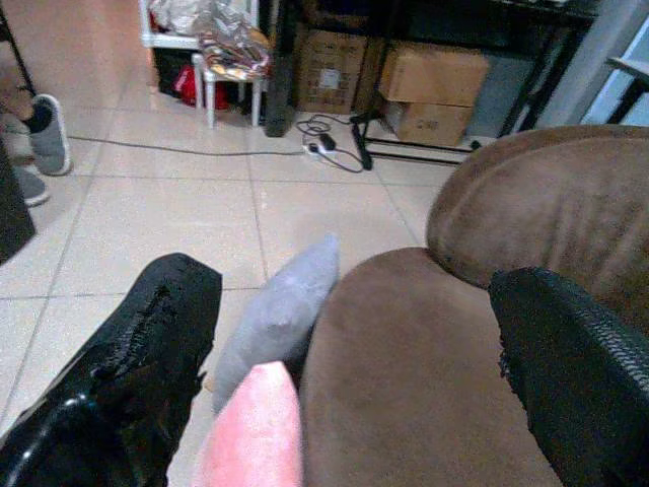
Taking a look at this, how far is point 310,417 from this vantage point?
0.56m

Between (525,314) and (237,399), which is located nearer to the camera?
(525,314)

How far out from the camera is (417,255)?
2.780 feet

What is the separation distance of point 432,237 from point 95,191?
1.21 meters

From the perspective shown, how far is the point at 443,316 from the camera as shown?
692 mm

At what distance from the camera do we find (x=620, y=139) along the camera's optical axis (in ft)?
2.26

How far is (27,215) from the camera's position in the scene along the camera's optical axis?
1.20 metres

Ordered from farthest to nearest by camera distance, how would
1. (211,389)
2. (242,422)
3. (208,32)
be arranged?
(208,32)
(211,389)
(242,422)

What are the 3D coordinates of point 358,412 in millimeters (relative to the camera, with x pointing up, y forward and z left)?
(-225, 545, -40)

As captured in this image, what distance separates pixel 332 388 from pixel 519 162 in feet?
1.59

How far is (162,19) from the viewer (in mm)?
1948

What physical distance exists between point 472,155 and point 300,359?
0.48m

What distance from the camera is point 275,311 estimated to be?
675 millimetres

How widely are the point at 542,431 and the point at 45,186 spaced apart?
166.2cm

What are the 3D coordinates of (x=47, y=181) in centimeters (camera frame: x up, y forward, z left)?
(21.2, 144.6, 98.6)

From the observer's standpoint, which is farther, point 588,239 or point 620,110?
point 620,110

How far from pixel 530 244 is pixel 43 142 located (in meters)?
1.54

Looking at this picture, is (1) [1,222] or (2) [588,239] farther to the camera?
(1) [1,222]

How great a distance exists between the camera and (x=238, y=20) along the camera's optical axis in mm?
1667

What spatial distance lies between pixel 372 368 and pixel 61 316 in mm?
881

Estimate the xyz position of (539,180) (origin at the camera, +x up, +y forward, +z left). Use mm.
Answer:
(104, 702, -358)

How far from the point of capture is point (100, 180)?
1.50 meters

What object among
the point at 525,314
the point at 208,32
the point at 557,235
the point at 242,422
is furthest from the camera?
the point at 208,32
